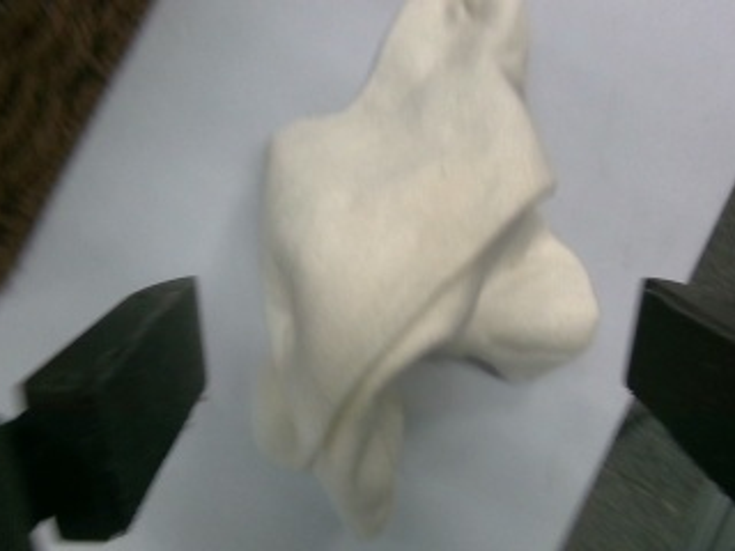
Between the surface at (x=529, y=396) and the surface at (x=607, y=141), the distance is 9 cm.
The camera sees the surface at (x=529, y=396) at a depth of 17 cm.
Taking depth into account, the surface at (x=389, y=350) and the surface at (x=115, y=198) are 11 cm apart.
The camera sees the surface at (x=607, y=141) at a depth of 17 cm.
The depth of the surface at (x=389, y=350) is 10 cm.
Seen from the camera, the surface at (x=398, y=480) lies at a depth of 16 cm.
